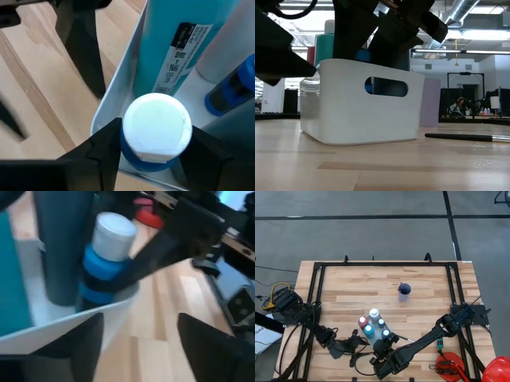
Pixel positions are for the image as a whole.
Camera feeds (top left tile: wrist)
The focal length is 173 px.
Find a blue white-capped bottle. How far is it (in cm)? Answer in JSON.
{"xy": [156, 130], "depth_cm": 6.6}
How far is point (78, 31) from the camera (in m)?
0.115
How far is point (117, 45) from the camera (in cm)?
22.9
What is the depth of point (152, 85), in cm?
15.3
